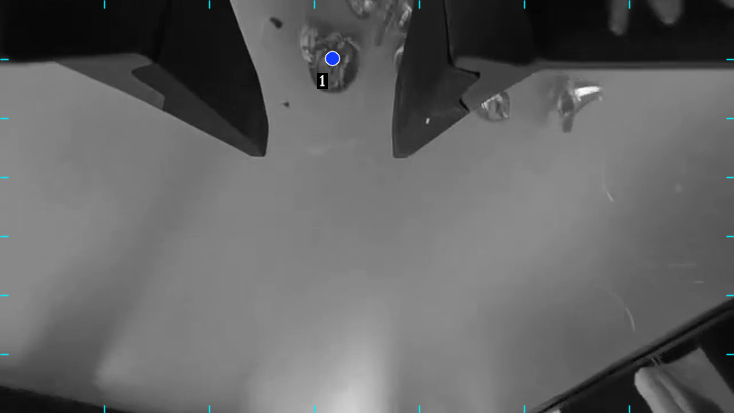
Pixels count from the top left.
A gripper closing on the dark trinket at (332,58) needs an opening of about 2 cm.
